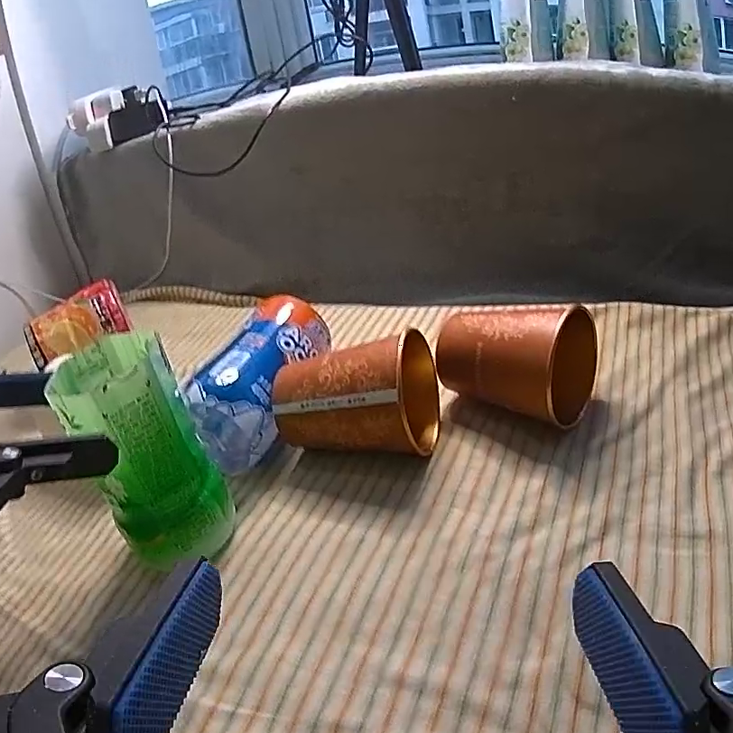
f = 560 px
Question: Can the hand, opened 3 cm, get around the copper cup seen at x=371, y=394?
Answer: no

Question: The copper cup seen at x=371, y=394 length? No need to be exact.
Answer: Around 10 cm, longest side.

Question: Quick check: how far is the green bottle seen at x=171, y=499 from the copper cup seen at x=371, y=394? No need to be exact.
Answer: I'd say 12 cm.

